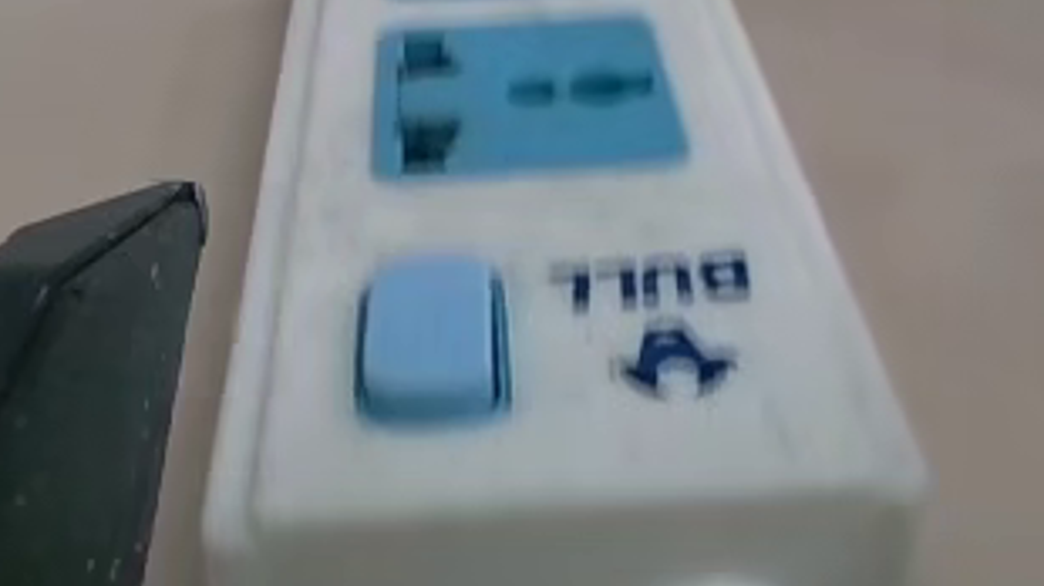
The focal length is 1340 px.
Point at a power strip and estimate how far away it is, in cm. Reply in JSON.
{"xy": [564, 422], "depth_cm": 10.4}
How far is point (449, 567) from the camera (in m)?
0.101
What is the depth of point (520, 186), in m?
0.132
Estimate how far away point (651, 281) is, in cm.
11.9
